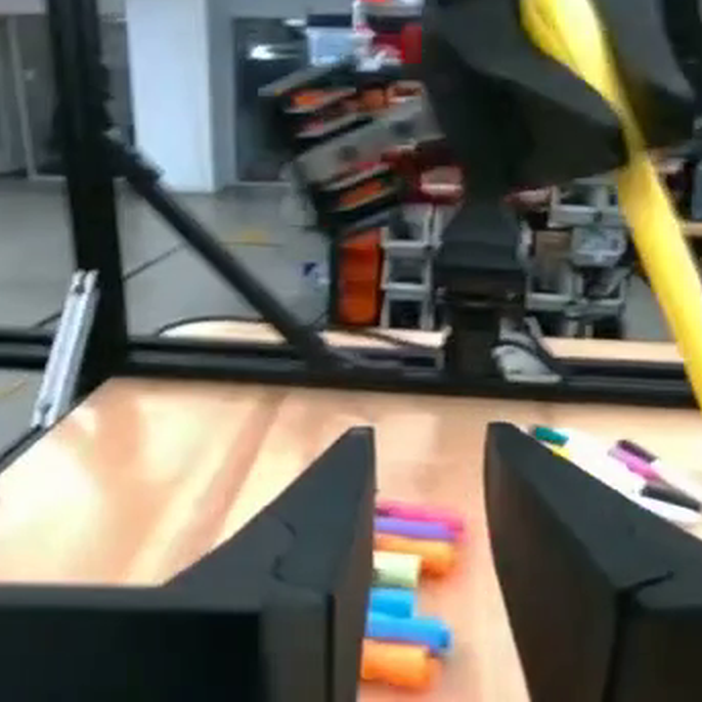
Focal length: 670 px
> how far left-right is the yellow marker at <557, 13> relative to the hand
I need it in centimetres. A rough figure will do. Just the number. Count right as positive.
4
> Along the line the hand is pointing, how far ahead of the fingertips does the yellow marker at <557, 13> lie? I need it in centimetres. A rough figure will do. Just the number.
9
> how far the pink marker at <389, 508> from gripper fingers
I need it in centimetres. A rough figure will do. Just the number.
33
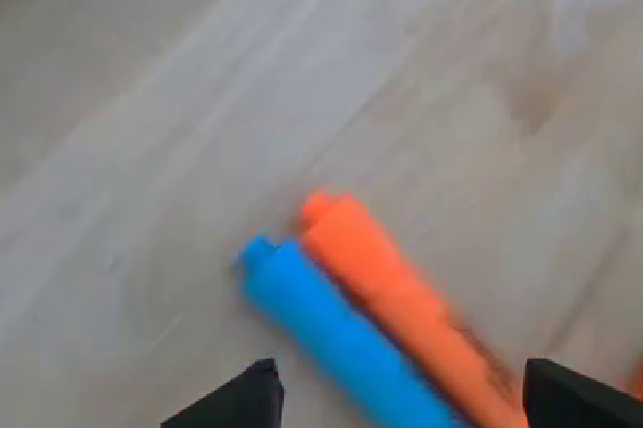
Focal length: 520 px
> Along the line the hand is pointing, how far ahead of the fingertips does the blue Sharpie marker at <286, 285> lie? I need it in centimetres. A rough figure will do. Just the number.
2
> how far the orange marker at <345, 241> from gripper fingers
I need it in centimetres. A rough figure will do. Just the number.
4
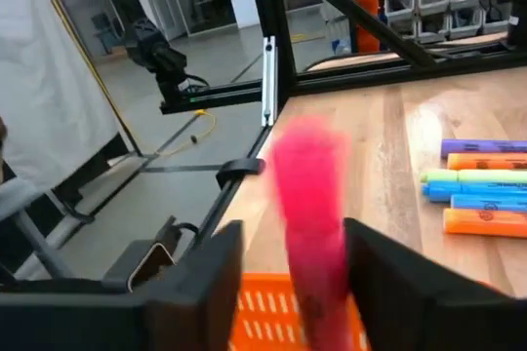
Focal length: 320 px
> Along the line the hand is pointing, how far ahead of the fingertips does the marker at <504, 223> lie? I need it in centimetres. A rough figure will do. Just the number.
10
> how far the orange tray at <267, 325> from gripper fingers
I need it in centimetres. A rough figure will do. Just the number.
11
